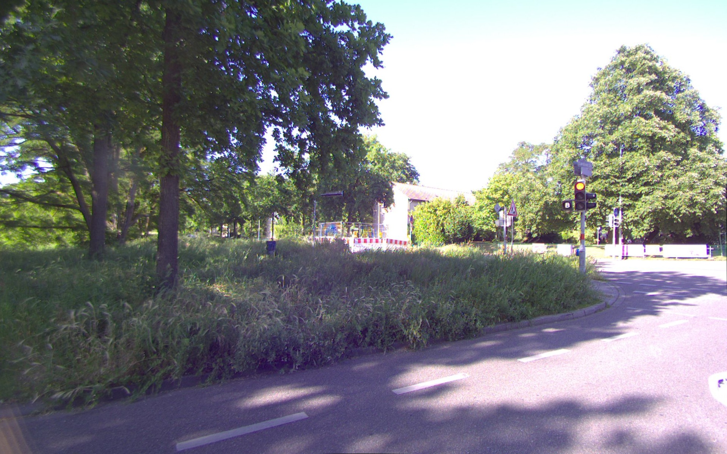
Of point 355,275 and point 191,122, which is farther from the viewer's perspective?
point 355,275

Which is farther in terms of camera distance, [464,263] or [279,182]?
[464,263]

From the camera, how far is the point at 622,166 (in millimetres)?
28299

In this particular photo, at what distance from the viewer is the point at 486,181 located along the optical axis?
1662 inches

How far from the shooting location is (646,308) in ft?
25.8

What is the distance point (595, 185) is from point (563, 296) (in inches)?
1002

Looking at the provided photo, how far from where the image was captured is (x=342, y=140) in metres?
6.35

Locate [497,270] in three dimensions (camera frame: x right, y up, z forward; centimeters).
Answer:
(286, -86, 811)

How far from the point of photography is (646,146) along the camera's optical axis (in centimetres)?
2759

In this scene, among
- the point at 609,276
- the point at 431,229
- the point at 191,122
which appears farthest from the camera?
the point at 431,229

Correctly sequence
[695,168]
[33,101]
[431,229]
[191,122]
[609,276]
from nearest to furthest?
[191,122], [33,101], [609,276], [695,168], [431,229]

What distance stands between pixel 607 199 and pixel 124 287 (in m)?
32.3

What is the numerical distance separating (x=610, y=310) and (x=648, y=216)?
2538 cm

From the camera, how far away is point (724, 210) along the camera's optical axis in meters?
25.1

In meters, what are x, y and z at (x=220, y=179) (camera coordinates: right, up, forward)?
(-11.93, 3.95, 30.52)

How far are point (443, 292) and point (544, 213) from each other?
29.0 metres

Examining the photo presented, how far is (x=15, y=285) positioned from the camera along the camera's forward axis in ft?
16.3

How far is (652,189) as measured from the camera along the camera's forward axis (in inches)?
1009

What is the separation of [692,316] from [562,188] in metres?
27.4

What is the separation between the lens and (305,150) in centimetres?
780

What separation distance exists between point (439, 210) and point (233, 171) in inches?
1032

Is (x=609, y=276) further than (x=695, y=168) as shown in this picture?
No

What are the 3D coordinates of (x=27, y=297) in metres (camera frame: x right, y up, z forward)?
(-4.12, -0.79, 4.54)
